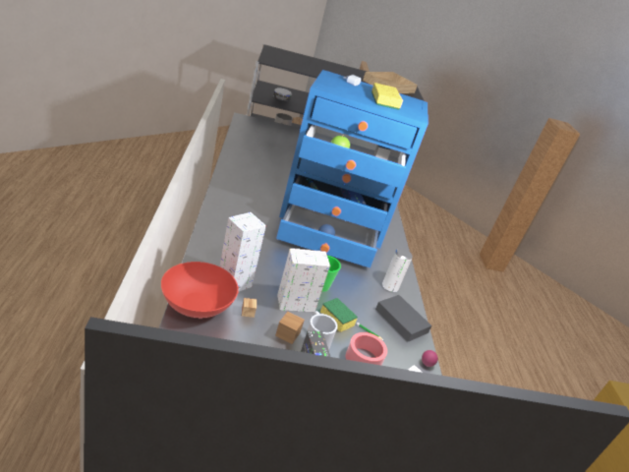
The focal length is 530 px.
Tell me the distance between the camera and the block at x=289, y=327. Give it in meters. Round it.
1.3 m
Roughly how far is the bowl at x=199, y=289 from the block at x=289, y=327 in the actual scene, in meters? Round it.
0.3 m
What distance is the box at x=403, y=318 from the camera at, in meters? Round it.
1.5 m
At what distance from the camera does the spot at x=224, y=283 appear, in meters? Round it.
1.4 m
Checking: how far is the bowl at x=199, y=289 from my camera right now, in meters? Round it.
1.4 m
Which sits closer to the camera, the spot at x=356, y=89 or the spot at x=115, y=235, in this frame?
the spot at x=356, y=89
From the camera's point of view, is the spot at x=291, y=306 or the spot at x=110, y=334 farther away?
the spot at x=291, y=306
